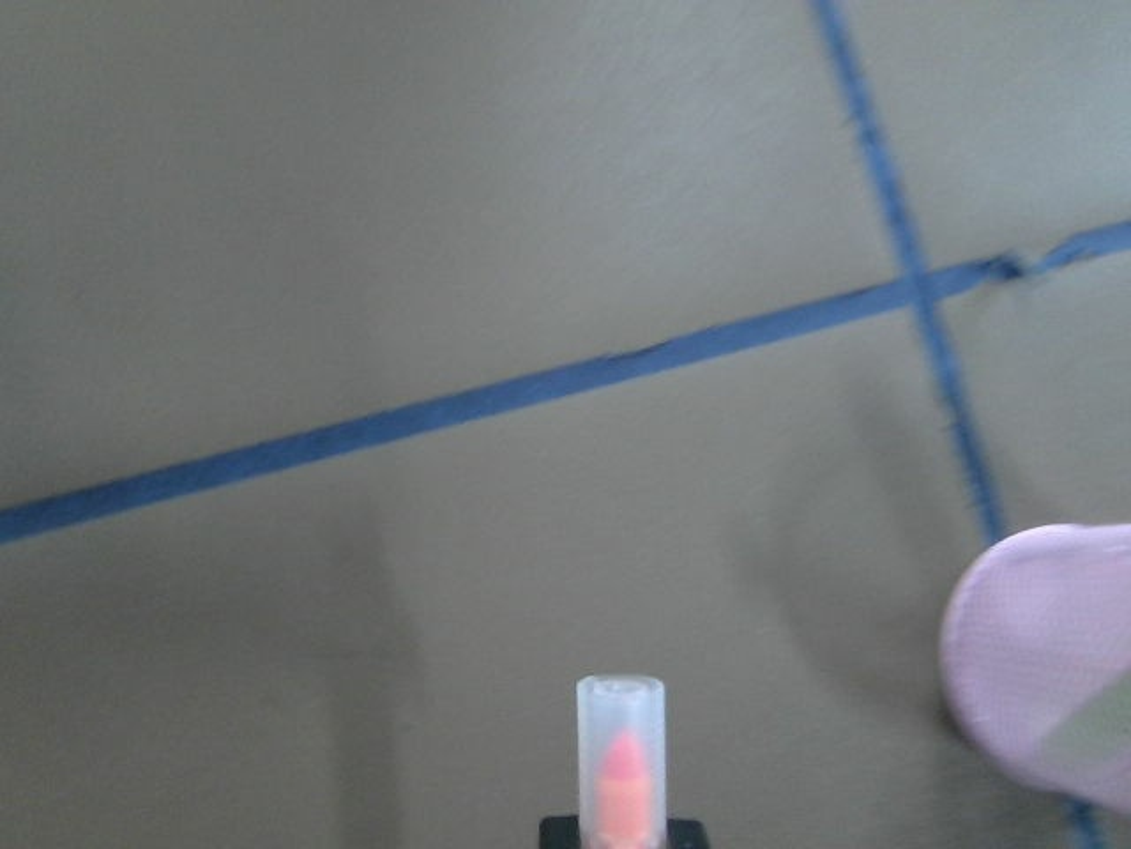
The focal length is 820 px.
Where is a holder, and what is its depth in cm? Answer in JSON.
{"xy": [1047, 662], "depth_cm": 23.2}
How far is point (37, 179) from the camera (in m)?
0.24
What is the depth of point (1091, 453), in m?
0.25
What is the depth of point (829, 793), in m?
0.23
